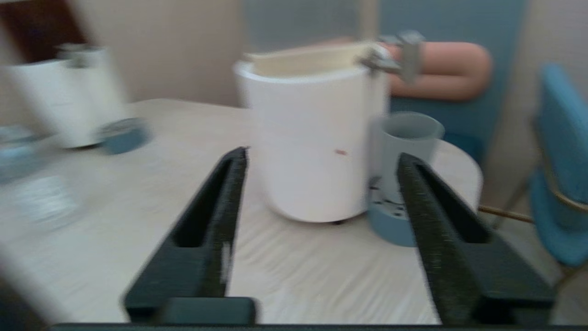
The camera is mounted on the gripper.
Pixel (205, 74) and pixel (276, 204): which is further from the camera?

Pixel (205, 74).

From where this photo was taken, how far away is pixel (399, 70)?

376 mm.

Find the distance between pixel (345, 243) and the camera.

462 mm.

